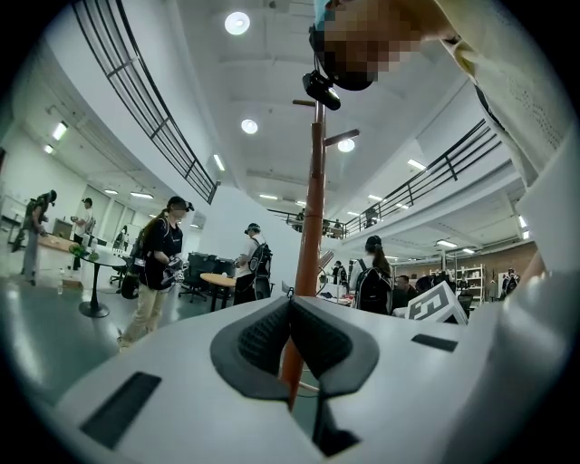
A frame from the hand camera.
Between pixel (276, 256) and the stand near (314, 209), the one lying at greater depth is pixel (276, 256).
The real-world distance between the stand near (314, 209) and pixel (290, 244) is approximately 4.7 m.
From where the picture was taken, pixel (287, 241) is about 4.9 m away.
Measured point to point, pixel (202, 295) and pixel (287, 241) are 3.2 m apart.
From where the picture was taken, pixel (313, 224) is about 0.2 m away.
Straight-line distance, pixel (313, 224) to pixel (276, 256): 4.6 m.
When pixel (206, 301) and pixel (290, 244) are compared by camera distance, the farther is pixel (290, 244).
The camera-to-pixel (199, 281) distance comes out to 3.2 m.
